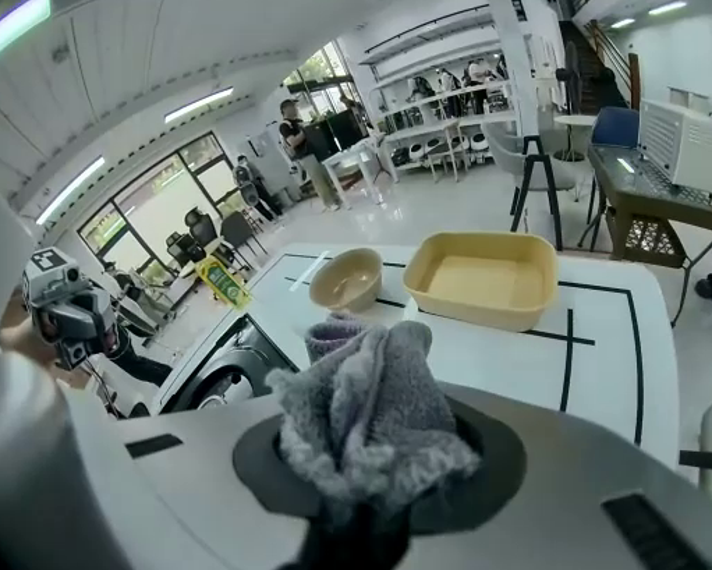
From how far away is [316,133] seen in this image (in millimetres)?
2349

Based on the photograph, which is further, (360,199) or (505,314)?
(360,199)

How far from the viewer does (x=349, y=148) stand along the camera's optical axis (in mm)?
2537

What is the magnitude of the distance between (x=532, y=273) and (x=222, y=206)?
5.715 meters

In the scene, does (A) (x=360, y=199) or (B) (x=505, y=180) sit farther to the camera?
(A) (x=360, y=199)

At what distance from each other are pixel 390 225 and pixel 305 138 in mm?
1633

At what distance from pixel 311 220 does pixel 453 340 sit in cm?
358.6

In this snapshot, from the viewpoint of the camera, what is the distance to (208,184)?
13.422 ft

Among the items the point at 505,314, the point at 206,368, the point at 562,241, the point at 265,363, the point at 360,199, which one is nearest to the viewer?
the point at 505,314

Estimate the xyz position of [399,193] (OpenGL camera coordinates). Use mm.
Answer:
(596, 1306, -2774)

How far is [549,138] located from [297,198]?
533.5 centimetres

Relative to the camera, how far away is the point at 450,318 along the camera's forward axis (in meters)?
0.235

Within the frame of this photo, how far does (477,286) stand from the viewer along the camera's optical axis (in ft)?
0.796

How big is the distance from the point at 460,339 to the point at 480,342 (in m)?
0.022

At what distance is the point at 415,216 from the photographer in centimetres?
213.3

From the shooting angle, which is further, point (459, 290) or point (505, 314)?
point (459, 290)

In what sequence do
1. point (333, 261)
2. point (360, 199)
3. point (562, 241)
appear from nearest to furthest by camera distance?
point (333, 261) → point (562, 241) → point (360, 199)

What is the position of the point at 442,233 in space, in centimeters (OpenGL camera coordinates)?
(12.0, 7.2, -27.3)

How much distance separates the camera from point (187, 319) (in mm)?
3011

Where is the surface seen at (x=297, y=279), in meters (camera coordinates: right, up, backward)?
(-0.130, 0.012, -0.464)

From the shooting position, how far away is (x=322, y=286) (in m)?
0.335

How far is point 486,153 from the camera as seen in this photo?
2161 millimetres

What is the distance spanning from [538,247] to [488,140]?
4.165 feet
